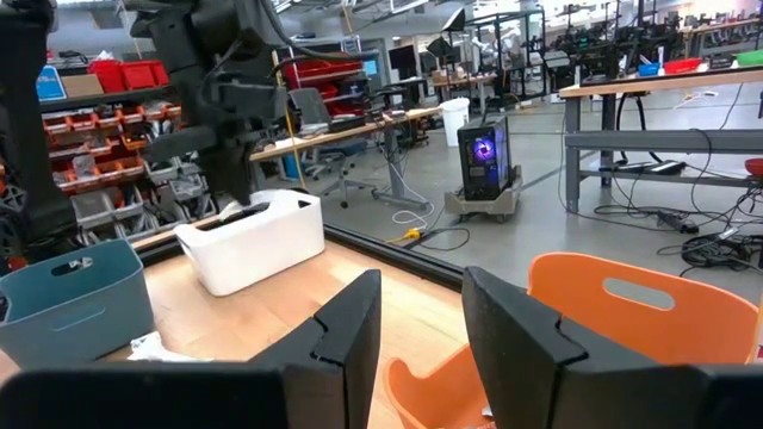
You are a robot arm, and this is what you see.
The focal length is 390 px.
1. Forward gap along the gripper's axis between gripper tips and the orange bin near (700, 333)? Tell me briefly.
About 0.113 m.
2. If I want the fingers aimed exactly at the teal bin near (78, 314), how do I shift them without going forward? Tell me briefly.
Correction is 0.330 m left and 0.178 m down.
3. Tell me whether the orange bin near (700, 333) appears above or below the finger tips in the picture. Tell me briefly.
In the picture, the orange bin near (700, 333) is below the finger tips.
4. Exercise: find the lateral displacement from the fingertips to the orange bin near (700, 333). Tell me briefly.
It comes to 0.197 m right.
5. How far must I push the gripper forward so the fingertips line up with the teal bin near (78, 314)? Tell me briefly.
Around 0.241 m forward.
